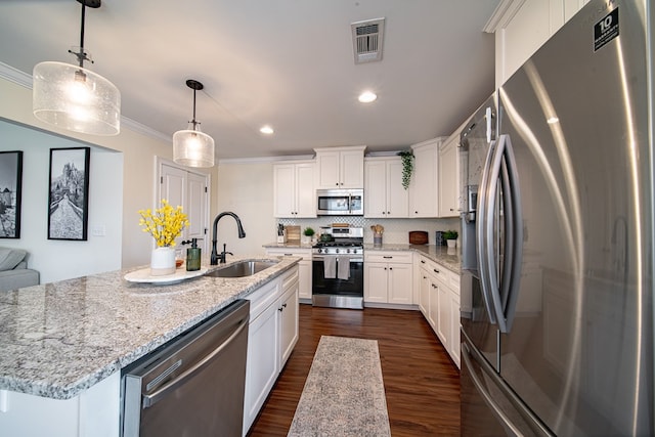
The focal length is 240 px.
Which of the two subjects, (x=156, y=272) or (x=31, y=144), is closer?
(x=156, y=272)

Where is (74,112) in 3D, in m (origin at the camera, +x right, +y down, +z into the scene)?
(-1.24, -0.52, 1.20)

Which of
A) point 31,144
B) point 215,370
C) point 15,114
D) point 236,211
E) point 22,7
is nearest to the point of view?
point 215,370

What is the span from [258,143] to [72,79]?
275 cm

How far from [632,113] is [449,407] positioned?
1984 mm

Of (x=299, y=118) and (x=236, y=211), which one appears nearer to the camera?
(x=299, y=118)

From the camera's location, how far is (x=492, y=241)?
0.87 m

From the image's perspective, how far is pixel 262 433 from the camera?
1.50 meters

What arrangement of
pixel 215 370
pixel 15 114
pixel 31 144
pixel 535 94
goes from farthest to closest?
pixel 31 144 → pixel 15 114 → pixel 215 370 → pixel 535 94

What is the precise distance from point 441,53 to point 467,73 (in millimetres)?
375

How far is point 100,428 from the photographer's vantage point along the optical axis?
644 millimetres

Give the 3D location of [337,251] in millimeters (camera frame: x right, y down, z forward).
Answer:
(146, 493, 3664)

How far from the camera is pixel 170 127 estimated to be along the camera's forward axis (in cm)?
321

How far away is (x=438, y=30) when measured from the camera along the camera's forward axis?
1516 mm

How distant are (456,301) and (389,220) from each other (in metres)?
2.31

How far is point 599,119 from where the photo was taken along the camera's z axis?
1.87 ft

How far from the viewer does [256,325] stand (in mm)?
1495

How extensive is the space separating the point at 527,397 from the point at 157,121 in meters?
3.95

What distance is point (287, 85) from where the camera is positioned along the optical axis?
215cm

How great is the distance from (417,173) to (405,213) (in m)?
0.64

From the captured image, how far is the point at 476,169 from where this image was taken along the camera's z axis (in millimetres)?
1168

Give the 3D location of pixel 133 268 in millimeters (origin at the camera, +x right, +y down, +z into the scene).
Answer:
(-1372, 355, 1723)

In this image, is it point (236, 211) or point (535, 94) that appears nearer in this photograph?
point (535, 94)
